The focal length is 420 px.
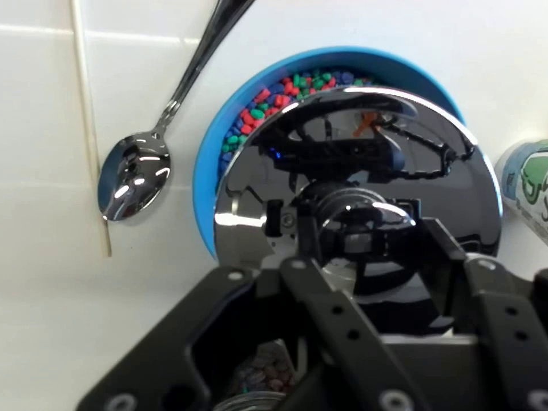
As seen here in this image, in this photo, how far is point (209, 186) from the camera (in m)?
0.260

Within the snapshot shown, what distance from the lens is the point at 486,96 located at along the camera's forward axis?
0.992ft

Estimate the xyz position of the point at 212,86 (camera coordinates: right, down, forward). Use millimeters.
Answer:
(-42, -81, 287)

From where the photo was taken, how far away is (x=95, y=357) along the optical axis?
1.239ft

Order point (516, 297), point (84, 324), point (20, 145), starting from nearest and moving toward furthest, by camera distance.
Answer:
point (516, 297), point (20, 145), point (84, 324)

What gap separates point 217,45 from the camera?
10.88 inches

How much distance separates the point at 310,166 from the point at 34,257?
258 millimetres

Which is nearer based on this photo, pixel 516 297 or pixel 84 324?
pixel 516 297

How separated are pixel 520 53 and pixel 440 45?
6.0cm

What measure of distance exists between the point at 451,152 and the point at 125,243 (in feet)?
0.828

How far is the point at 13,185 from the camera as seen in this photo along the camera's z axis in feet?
1.004

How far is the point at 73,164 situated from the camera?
302 mm

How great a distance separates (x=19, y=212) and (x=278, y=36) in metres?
0.226

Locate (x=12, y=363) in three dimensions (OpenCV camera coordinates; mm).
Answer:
(-227, 138, 373)

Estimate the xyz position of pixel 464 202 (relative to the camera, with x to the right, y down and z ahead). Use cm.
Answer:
(8.3, -0.1, 18.0)

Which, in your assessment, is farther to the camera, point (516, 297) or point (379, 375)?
point (516, 297)

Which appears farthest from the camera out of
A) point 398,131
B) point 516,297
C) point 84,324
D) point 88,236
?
point 84,324

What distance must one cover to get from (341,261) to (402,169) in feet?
0.158

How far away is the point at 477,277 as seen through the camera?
0.389 feet

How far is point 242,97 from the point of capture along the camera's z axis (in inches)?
9.47

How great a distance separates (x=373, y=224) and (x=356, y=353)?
0.091 metres

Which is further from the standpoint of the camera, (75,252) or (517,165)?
(75,252)

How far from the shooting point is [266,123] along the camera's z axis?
0.580ft
